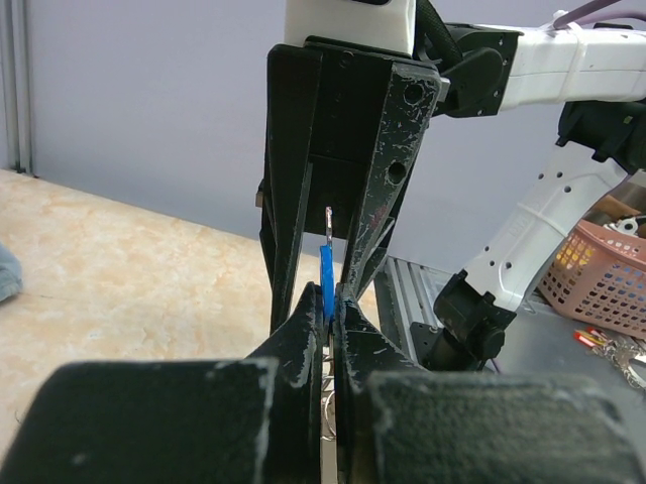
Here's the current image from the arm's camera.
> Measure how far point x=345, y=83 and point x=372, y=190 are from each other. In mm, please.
49 mm
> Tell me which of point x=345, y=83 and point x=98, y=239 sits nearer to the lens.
point x=345, y=83
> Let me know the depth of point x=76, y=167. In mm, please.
748 mm
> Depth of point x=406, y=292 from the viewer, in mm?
725 mm
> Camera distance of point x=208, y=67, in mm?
664 mm
